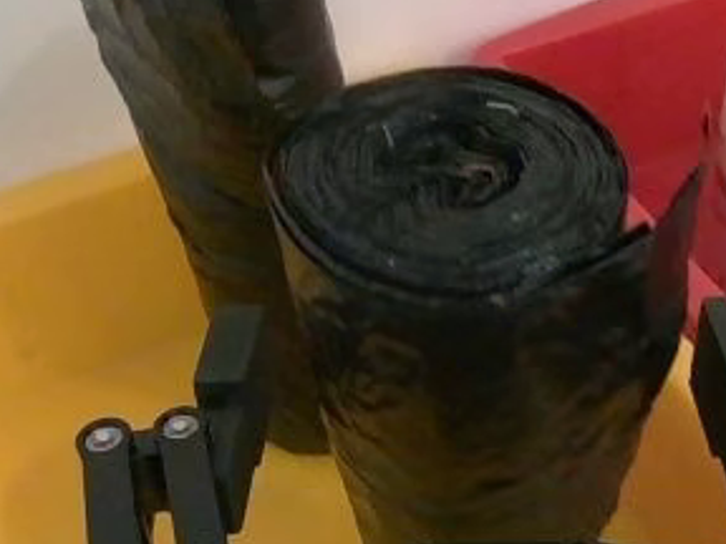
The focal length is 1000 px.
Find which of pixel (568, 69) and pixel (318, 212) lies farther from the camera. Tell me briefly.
Of pixel (568, 69) and pixel (318, 212), the one with the larger depth is pixel (568, 69).

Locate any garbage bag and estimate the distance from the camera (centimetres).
(457, 222), 12.0 cm

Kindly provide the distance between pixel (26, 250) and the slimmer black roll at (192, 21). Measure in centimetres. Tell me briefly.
As the crow flies, pixel (26, 250) to the slimmer black roll at (192, 21) is 13.9 cm.

